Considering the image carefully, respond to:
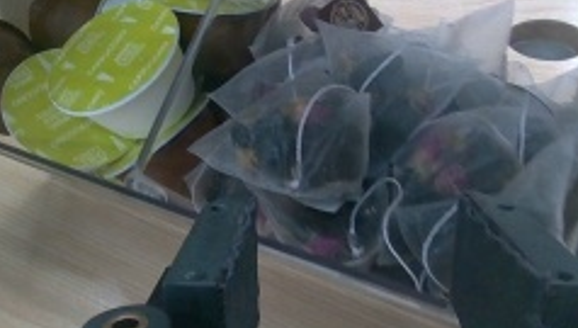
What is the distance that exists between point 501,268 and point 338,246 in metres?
0.086

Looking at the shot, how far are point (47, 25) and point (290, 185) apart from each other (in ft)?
0.476

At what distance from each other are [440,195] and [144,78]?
0.342 feet

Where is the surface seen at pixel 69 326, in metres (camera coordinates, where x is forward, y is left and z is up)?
(0.223, 0.093, -0.069)

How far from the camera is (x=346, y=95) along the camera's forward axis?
0.604 ft

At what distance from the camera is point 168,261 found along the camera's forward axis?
0.793 feet

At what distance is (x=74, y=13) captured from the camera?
0.241m

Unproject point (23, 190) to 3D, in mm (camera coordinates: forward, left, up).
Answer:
(290, 143, -15)

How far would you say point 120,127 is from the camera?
0.613ft

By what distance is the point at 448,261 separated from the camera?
148mm

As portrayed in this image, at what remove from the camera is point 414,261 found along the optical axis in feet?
0.497

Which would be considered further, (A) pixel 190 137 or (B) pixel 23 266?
(B) pixel 23 266

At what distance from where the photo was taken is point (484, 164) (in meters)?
0.160

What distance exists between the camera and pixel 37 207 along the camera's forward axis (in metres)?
0.279

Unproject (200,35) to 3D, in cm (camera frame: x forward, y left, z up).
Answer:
(18.3, 3.0, 4.3)

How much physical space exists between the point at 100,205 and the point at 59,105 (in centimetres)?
9.7

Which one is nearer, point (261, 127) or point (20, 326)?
point (261, 127)

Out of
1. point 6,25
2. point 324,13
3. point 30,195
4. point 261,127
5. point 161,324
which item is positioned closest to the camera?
point 161,324

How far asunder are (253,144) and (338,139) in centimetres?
2.9

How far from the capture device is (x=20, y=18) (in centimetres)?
25.4

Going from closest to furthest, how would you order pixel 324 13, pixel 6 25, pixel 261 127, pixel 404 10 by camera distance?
pixel 261 127 → pixel 324 13 → pixel 6 25 → pixel 404 10

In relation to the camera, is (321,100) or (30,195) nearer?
(321,100)

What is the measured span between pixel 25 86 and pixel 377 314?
0.163 metres
